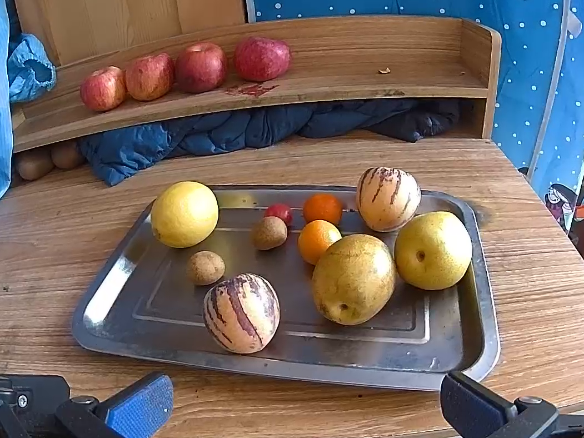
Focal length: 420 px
<question>Trimming the picture strip by strip from its top, does the yellow fruit near (185, 209) survive longer than the striped melon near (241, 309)?</question>
<answer>No</answer>
<question>Plotting raw top-origin pixel (x, y) centers on a standard y-up chart, which point sits nearer the chart's top, the yellow fruit near (185, 209) or the striped melon?</question>
<answer>The striped melon</answer>
<question>Starting at the camera, which would the arm touch after the longer straight move, the striped melon or the small red tomato near (278, 209)?</question>
<answer>The small red tomato</answer>
<question>From which side should air be blown at the steel tray near (139, 309) to move it away from the photo's middle, left or right?</question>
<answer>Right</answer>
<question>From the camera's viewpoint, would 'go right of the yellow fruit near (185, 209)' be a good hint for finding the small red tomato near (278, 209)?</question>
<answer>Yes</answer>
<question>From the camera's angle, does the small red tomato near (278, 209) head right if it's pushed at the yellow fruit near (185, 209)?</question>
<answer>No</answer>
